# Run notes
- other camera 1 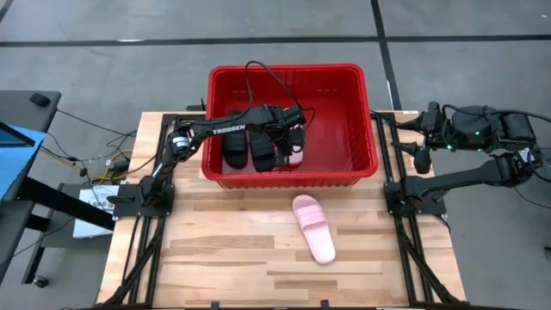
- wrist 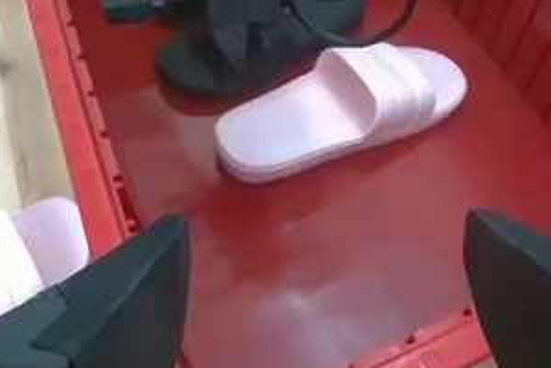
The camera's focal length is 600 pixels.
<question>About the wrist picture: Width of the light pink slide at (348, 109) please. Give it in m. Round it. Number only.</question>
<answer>0.10</answer>
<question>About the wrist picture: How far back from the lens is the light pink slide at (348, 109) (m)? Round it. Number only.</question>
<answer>0.55</answer>
